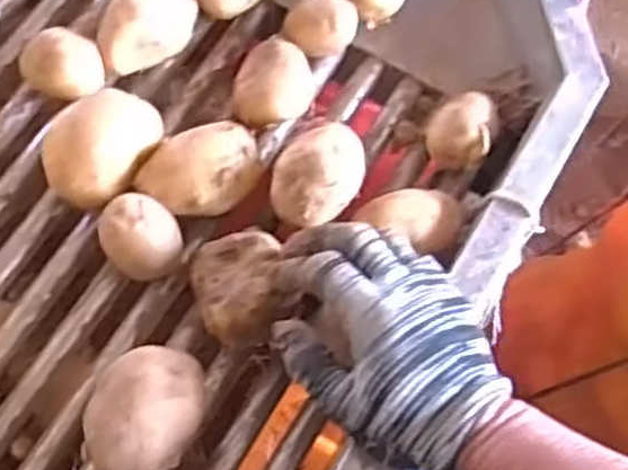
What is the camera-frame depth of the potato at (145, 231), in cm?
51.9
